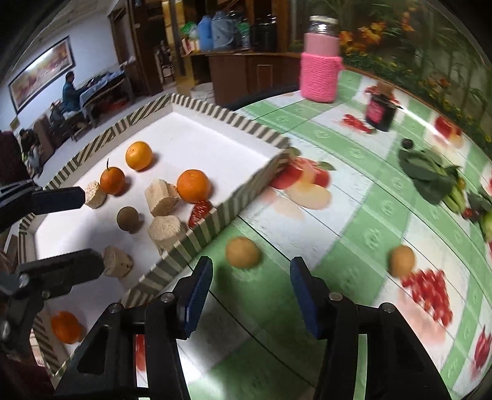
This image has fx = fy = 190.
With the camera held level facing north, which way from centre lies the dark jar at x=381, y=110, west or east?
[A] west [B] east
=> B
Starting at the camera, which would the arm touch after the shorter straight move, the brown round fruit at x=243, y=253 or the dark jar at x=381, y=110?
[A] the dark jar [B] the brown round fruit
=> B
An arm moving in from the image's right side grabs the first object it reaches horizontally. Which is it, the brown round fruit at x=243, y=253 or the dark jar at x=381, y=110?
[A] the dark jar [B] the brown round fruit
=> A
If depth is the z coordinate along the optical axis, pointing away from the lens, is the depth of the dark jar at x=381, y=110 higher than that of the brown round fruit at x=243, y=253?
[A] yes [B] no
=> A
